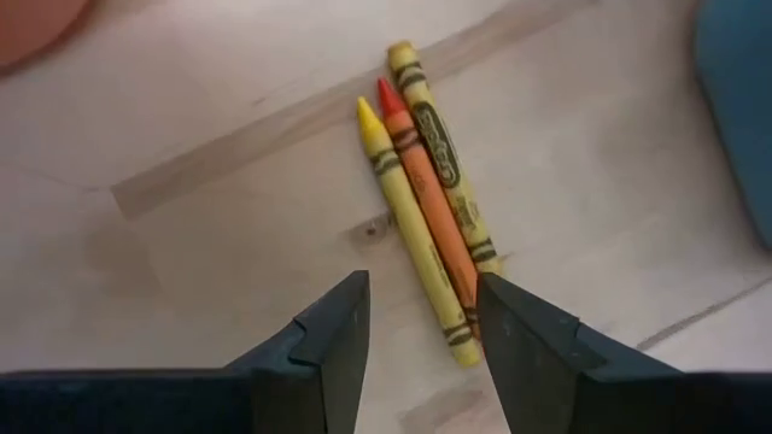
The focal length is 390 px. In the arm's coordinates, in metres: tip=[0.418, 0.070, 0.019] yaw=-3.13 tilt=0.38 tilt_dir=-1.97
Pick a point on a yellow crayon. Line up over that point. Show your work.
Yellow crayon: at (379, 148)
Going straight down, the gripper lands at: (409, 277)
Error right in the picture ≈ -0.011 m
Error up in the picture ≈ 0.041 m
Picture right, in the arm's axes = (cos(yaw), sin(yaw)) = (cos(-3.13), sin(-3.13)) = (-1.000, -0.012)
Picture up, in the arm's axes = (-sin(yaw), cos(yaw)) = (0.012, -1.000)
Move = error right × picture right + error up × picture up = -0.011 × (-1.000, -0.012) + 0.041 × (0.012, -1.000) = (0.011, -0.041) m
Target = tip + move = (0.418, 0.070) + (0.011, -0.041) = (0.429, 0.029) m
Distance to move = √(0.011² + (-0.041)²) = 0.042 m
Lined up to begin with (within 0.02 m)? 0.042 ≥ 0.02, so no
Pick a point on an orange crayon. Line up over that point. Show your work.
Orange crayon: at (430, 194)
Going straight down, the gripper lands at: (409, 277)
Error right in the picture ≈ 0.005 m
Error up in the picture ≈ 0.027 m
Picture right, in the arm's axes = (cos(yaw), sin(yaw)) = (cos(-3.13), sin(-3.13)) = (-1.000, -0.012)
Picture up, in the arm's axes = (-sin(yaw), cos(yaw)) = (0.012, -1.000)
Move = error right × picture right + error up × picture up = 0.005 × (-1.000, -0.012) + 0.027 × (0.012, -1.000) = (-0.005, -0.027) m
Target = tip + move = (0.418, 0.070) + (-0.005, -0.027) = (0.413, 0.043) m
Distance to move = √((-0.005)² + (-0.027)²) = 0.027 m
Lined up to begin with (within 0.02 m)? 0.027 ≥ 0.02, so no
